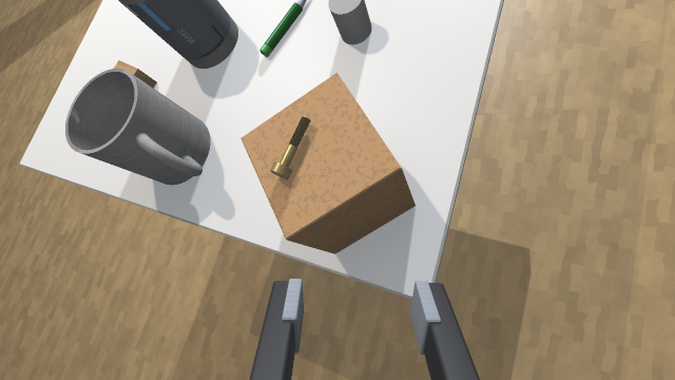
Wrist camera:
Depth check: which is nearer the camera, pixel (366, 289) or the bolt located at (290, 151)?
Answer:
The bolt located at (290, 151).
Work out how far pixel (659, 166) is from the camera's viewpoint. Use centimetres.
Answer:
73.5 cm.
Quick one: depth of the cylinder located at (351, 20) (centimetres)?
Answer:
27.8 cm.
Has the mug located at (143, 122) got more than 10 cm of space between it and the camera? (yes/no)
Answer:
Yes.
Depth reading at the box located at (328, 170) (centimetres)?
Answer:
17.9 cm.
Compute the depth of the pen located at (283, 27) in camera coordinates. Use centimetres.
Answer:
32.8 cm.
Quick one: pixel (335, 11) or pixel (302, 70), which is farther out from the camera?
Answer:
Pixel (302, 70).
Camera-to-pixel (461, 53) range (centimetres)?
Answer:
27.0 cm.
